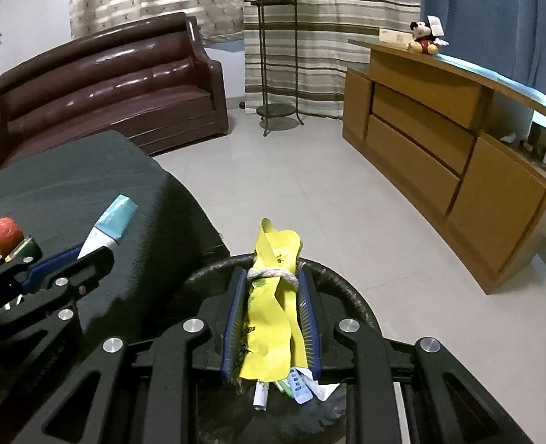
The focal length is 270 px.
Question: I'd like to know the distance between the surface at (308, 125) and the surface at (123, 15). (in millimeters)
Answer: Roughly 1769 mm.

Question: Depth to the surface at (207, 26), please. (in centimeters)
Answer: Roughly 166.0 cm.

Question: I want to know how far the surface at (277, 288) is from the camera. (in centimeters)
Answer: Roughly 10.0 cm.

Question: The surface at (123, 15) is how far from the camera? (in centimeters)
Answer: Roughly 137.8 cm.

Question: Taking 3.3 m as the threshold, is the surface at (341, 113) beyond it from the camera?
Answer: No.

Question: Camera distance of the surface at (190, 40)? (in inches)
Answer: Roughly 63.5 in.

